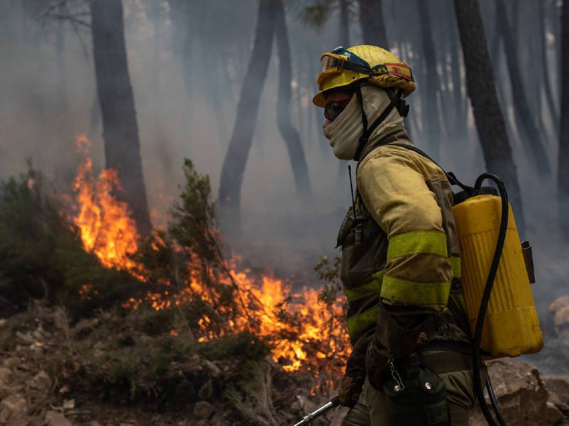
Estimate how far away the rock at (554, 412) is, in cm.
354.5
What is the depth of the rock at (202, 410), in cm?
410.5
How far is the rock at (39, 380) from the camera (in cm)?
443.0
